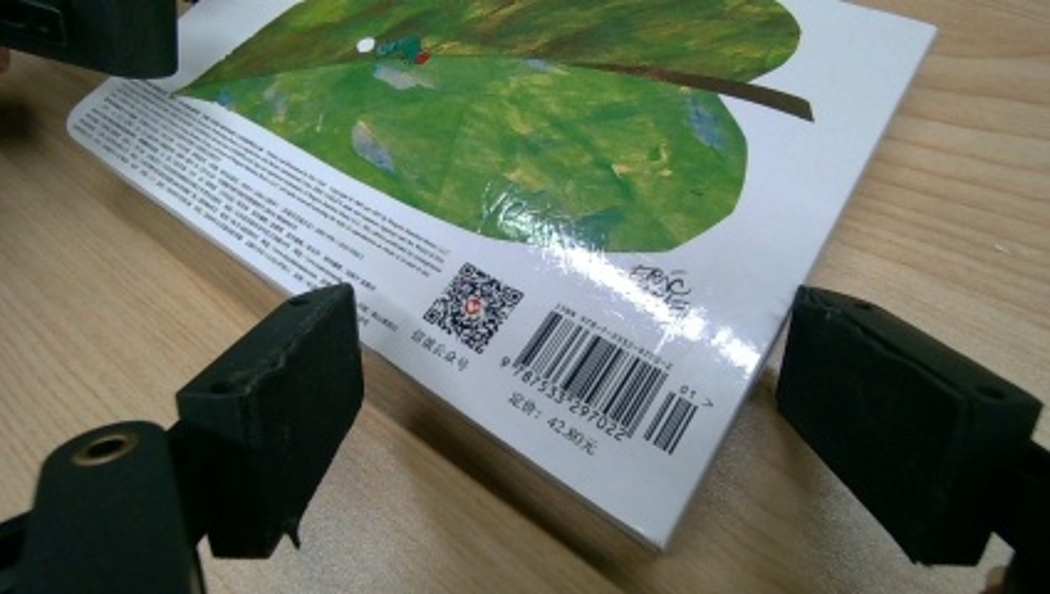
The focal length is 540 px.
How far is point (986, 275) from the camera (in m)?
0.109
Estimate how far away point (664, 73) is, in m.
0.114
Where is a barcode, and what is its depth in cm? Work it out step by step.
Position in the image: (607, 377)
Edges: (535, 333), (650, 405)
Apparent span = sqrt((650 - 535)^2 + (405 - 333)^2) = 136 px
Real span ≈ 2.2 cm
Distance from the camera = focal length * real span / apparent span = 540 * 2.2 / 136 = 8.7 cm
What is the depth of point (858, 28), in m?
0.110
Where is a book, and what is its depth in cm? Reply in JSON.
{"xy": [563, 169], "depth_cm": 10.5}
